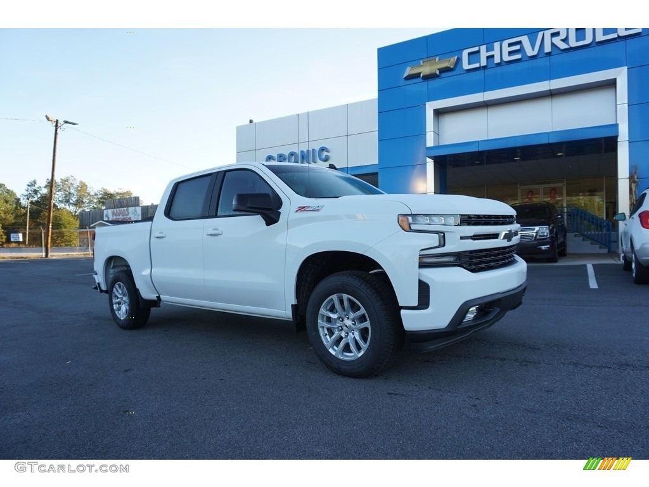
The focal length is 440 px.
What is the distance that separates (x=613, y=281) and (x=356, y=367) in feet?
24.0

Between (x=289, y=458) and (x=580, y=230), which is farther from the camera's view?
(x=580, y=230)

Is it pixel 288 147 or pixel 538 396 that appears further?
pixel 288 147

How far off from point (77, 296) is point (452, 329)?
29.1 ft

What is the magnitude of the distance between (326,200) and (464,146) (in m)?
13.9

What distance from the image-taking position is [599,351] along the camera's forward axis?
3.97m

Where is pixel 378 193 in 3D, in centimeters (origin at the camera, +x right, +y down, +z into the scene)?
(59, -55, 484)

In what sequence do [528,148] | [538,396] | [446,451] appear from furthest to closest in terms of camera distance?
1. [528,148]
2. [538,396]
3. [446,451]

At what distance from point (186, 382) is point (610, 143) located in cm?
1646

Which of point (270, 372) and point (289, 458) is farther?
point (270, 372)

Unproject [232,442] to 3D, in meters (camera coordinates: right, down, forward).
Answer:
(-0.52, 1.13, 2.51)

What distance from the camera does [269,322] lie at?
582 centimetres

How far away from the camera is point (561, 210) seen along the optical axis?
19.3 meters

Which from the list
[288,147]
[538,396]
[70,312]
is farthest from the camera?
[288,147]

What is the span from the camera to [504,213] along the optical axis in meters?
3.75

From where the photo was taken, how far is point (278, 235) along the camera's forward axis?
153 inches

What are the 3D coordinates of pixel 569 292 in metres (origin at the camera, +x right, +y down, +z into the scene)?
(4.18, 0.83, 7.50)

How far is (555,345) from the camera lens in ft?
13.9

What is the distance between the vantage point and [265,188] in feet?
13.9

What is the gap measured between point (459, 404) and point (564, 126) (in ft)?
49.9

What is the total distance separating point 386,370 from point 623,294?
17.7 feet

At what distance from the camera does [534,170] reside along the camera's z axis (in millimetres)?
21062

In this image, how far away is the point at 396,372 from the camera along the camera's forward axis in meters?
3.60
